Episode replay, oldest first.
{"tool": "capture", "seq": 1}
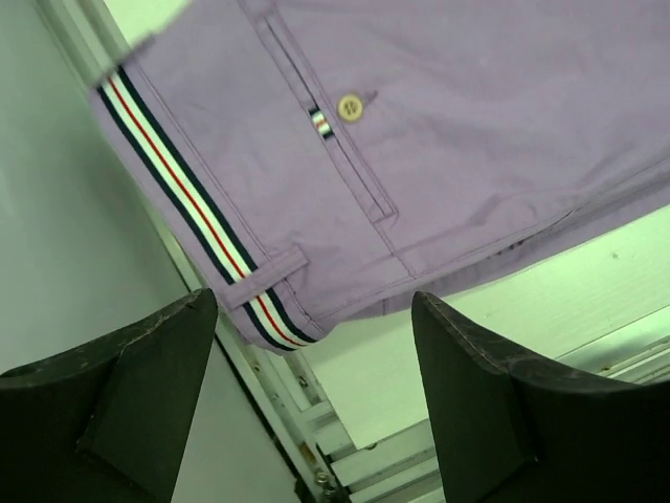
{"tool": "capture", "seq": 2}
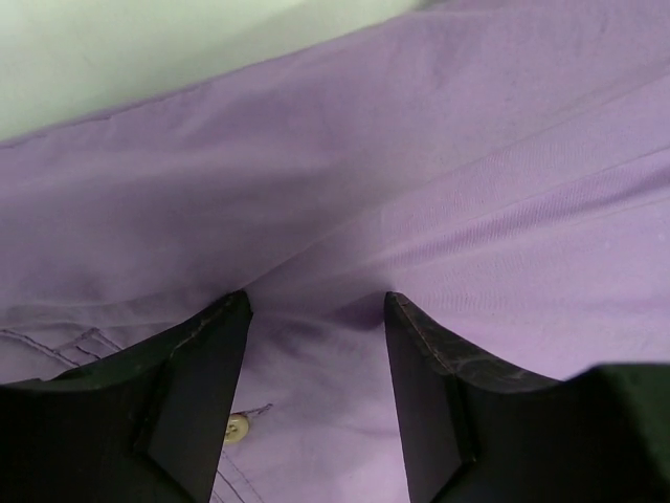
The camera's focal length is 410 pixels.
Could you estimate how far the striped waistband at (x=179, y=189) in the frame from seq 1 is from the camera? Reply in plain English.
21.8 cm.
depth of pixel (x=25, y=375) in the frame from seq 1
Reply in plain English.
Approximately 7.2 cm.
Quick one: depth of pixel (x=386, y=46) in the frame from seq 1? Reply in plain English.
22.3 cm, roughly.
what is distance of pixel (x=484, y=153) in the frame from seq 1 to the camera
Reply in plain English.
It's about 22.8 cm away.
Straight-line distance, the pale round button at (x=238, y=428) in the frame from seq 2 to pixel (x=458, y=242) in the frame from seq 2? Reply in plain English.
The distance is about 10.7 cm.
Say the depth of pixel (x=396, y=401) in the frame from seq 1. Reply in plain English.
Close to 28.2 cm.
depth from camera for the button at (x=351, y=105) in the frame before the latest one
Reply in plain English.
The camera is 22.1 cm from the button at (x=351, y=105) in the frame before the latest one.
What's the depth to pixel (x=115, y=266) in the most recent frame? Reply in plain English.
It's 13.0 cm away.
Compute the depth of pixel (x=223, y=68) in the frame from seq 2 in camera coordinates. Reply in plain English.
Pixel (x=223, y=68) in the frame from seq 2 sits about 11.5 cm away.
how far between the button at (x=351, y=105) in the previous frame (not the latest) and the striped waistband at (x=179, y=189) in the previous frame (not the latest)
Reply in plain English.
Approximately 10.2 cm.
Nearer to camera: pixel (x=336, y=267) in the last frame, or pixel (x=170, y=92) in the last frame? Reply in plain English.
Pixel (x=170, y=92) in the last frame is closest.
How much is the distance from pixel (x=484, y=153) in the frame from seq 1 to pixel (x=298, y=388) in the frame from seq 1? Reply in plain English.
Around 20.2 cm, point to point.
